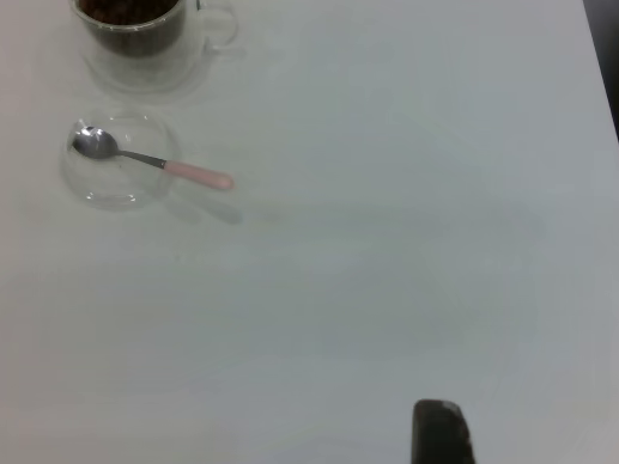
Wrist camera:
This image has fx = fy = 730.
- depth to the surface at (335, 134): 56.5 cm.
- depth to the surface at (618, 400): 46.8 cm.
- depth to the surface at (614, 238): 52.6 cm.
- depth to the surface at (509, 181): 54.9 cm.
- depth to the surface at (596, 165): 55.8 cm.
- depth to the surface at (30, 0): 62.1 cm.
